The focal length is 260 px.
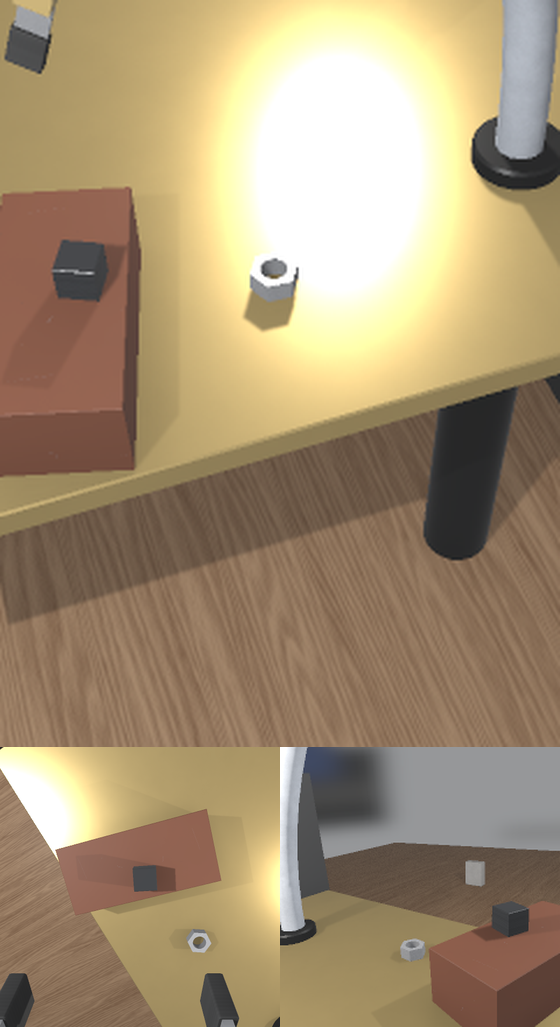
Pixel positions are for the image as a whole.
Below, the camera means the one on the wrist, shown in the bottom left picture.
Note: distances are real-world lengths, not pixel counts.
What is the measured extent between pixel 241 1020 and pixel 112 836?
0.457m

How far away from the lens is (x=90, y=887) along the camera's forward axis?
16.07 inches

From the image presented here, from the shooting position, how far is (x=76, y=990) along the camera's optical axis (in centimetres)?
131.2

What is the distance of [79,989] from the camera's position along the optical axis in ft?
4.297

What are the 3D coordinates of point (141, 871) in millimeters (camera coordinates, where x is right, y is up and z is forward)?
(2, 22, 366)

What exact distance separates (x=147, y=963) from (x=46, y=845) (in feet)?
2.872

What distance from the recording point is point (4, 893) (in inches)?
48.48

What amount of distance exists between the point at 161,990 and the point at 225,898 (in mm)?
230

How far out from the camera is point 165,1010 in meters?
0.535

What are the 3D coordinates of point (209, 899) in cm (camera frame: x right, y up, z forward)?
(13.1, -2.4, 48.8)

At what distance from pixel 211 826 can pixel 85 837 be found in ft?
0.760

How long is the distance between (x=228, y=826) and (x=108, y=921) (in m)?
0.288

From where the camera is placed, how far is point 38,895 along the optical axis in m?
1.227

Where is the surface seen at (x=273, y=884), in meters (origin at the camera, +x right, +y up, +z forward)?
(0.247, 0.005, 0.478)

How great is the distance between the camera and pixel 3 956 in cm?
129.2

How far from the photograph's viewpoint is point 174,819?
384mm

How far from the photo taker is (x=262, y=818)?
1.501 ft
